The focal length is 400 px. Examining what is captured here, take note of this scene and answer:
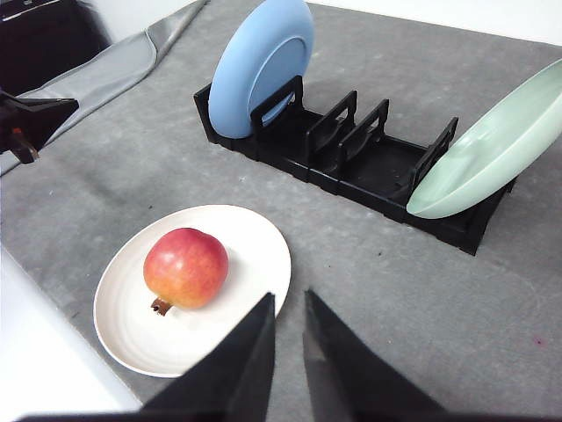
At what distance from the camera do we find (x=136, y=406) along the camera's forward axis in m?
0.351

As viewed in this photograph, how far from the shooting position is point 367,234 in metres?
0.450

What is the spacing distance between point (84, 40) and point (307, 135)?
4.897 feet

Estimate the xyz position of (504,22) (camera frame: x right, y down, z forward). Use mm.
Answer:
(376, -327, 694)

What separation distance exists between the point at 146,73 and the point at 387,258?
609mm

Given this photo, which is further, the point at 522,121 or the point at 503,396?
the point at 522,121

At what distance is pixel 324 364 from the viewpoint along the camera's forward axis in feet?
0.281

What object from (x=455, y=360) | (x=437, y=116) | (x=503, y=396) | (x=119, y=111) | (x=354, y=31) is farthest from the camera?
(x=354, y=31)

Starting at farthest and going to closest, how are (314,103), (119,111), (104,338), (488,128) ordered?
(119,111), (314,103), (488,128), (104,338)

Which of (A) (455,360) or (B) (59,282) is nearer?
(A) (455,360)

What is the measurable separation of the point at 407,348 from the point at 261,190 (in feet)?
0.866

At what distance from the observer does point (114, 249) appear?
481 mm

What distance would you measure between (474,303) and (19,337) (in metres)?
0.458

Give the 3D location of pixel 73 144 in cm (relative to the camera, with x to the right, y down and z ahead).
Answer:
(-34.9, -10.6, 64.7)

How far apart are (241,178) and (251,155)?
0.140 feet

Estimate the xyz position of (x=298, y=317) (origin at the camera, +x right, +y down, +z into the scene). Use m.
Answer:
(0.009, 0.106, 0.390)

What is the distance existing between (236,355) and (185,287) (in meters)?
0.292

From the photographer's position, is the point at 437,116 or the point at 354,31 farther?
the point at 354,31

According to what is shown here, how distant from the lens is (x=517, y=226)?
1.411 feet

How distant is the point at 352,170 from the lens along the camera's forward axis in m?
0.512

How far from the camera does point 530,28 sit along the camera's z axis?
2.211 feet

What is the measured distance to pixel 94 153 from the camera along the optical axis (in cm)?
62.2

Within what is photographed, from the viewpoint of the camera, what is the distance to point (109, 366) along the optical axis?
379 mm
